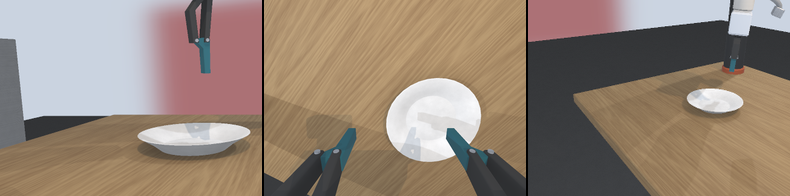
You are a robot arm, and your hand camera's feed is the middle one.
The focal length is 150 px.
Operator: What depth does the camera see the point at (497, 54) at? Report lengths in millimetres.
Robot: 249 mm
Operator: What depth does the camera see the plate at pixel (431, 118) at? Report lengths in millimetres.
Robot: 282 mm
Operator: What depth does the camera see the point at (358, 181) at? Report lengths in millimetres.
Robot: 335 mm
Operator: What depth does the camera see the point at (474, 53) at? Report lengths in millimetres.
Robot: 247 mm
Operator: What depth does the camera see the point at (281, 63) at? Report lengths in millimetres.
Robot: 244 mm
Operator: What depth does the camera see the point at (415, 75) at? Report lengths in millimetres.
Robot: 257 mm
